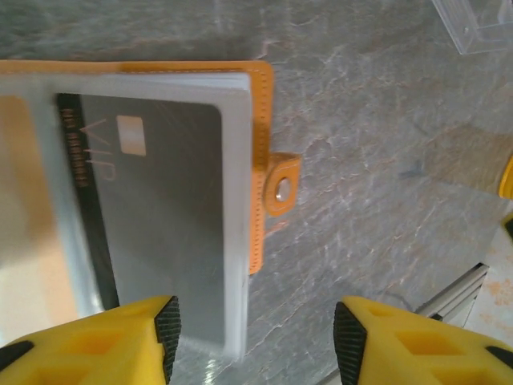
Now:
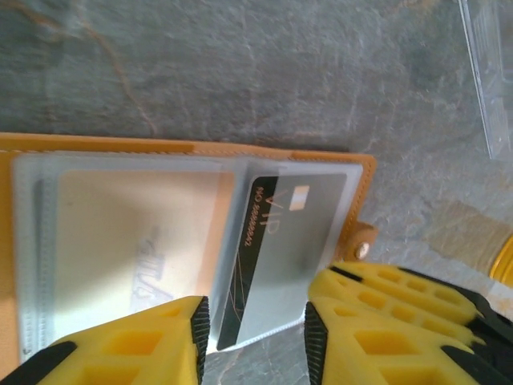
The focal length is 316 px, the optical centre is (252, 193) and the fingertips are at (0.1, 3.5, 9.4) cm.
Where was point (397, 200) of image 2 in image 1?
[335, 118]
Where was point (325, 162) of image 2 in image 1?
[180, 74]
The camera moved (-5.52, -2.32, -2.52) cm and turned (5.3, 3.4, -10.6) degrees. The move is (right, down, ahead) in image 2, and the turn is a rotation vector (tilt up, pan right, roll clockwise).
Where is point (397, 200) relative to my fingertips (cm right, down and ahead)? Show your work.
Same point in image 1: (335, 118)
Lens distortion: small
Corrected for the turn = (335, 118) rotated by (-5.3, -3.4, 10.6) degrees = (324, 163)
Shift in x = 324 - 397 = -73 px
Pixels from centre = 324 - 252 = 72 px
Depth = (focal length * move right - pixels from centre * move ahead) / shift = (316 * (-5.52) - 72 * (-2.52)) / (-73) = (-1744.32 - (-181.44)) / (-73) = -1562.88 / (-73) = 21.4 cm
Right of the camera = (x - centre x) * depth / focal length = (397 - 252) * 21.4 / 316 = 9.8 cm
Down from the camera = (y - centre y) * depth / focal length = (200 - 193) * 21.4 / 316 = 0.5 cm
From the fingertips = (right, down, depth) - fingertips = (9.8, 0.5, 21.4) - (0.1, 3.5, 9.4) = (9.7, -3.0, 12.0) cm
Between the fingers? no
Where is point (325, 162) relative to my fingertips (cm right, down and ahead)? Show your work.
Same point in image 1: (180, 74)
Lens distortion: small
Corrected for the turn = (180, 74) rotated by (-5.3, -3.4, 10.6) degrees = (183, 92)
Shift in x = 183 - 325 = -142 px
Pixels from centre = 183 - 252 = -69 px
Depth = (focal length * move right - pixels from centre * move ahead) / shift = (316 * (-5.52) - (-69) * (-2.52)) / (-142) = (-1744.32 - 173.88) / (-142) = -1918.2 / (-142) = 13.5 cm
Right of the camera = (x - centre x) * depth / focal length = (325 - 252) * 13.5 / 316 = 3.1 cm
Down from the camera = (y - centre y) * depth / focal length = (162 - 193) * 13.5 / 316 = -1.3 cm
From the fingertips = (right, down, depth) - fingertips = (3.1, -1.3, 13.5) - (0.1, 3.5, 9.4) = (3.0, -4.8, 4.1) cm
Between the fingers? no
